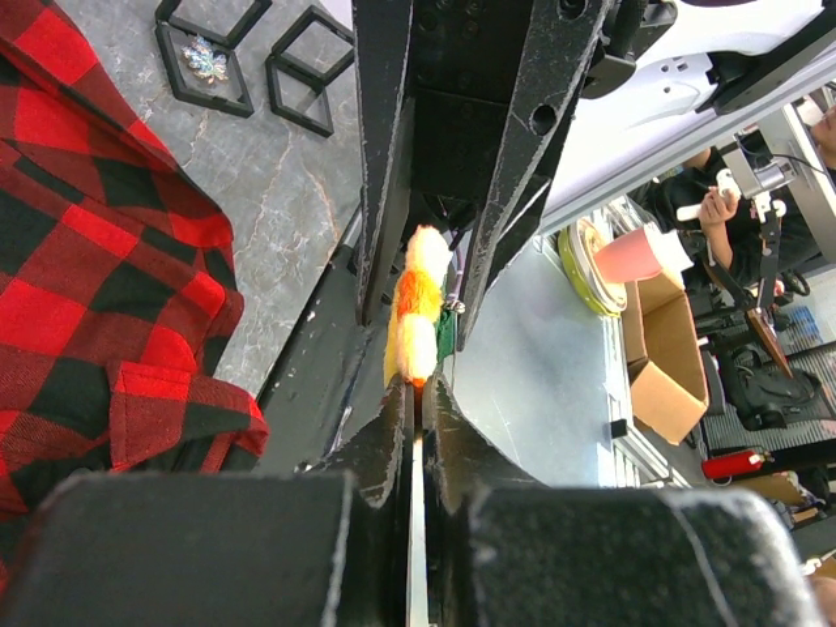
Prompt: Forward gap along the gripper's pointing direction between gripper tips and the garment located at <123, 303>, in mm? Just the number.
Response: 118

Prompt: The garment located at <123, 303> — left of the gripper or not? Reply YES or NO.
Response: YES

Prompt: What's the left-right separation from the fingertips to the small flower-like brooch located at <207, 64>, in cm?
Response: 18.2 to the left

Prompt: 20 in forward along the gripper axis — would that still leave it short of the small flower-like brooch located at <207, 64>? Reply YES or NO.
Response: NO

